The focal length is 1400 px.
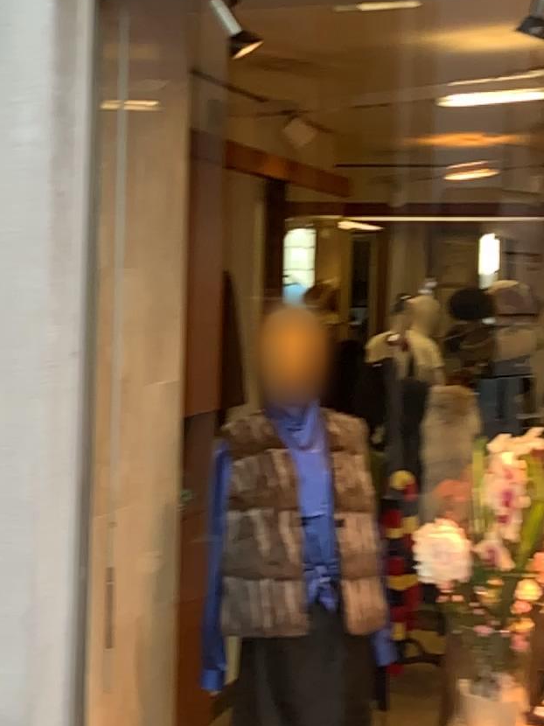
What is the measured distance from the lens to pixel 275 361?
358 centimetres

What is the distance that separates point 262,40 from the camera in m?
4.48

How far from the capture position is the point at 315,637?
3492mm

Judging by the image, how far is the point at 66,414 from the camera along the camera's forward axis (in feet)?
10.5

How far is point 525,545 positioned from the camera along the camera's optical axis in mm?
3413

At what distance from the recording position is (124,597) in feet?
11.3

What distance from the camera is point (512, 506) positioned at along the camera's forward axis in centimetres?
343

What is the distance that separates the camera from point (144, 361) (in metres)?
3.49

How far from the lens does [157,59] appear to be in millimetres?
3587

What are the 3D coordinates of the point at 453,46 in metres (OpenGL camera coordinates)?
(0.59, 1.03, -4.52)

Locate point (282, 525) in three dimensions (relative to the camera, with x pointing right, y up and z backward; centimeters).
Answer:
(3, -40, -349)
